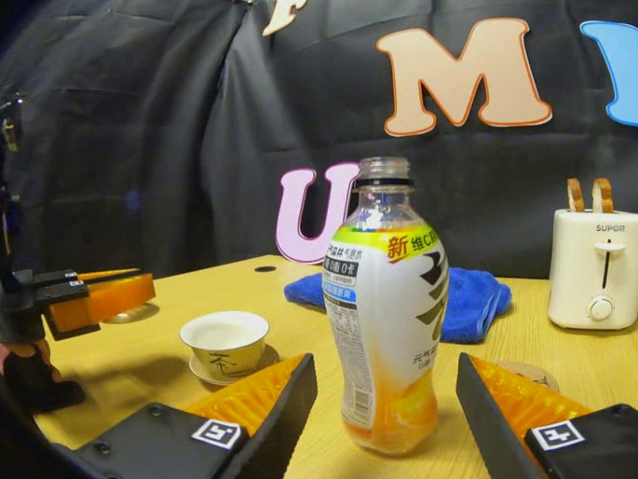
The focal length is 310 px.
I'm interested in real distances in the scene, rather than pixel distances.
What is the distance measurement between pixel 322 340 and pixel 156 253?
78.0 cm

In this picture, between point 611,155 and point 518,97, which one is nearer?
point 611,155

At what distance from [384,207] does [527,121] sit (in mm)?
575

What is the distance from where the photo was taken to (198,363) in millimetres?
256

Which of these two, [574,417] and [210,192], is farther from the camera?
[210,192]

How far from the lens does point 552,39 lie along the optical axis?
363 millimetres

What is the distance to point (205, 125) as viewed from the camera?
105.7 centimetres

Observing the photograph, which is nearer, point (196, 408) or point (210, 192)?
point (196, 408)

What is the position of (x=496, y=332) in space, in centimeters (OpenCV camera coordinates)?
(22.5, 14.3, 32.5)

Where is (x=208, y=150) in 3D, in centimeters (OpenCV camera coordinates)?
(-44.6, -37.4, 106.4)

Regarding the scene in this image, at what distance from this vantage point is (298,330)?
39.6 cm

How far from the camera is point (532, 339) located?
280 millimetres

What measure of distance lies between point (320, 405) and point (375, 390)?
12.2 centimetres

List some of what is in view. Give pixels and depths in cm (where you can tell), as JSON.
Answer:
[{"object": "coaster", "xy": [534, 374]}, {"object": "white toaster", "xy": [597, 269], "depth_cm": 23.3}, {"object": "teacup", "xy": [224, 341], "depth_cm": 27.3}, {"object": "blue towel", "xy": [473, 302], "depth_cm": 38.6}, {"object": "water bottle", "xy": [386, 325]}]

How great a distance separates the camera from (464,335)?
1.018 ft

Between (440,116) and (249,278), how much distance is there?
2.081 ft

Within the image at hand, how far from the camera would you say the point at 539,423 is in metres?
0.061

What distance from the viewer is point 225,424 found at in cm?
7.6
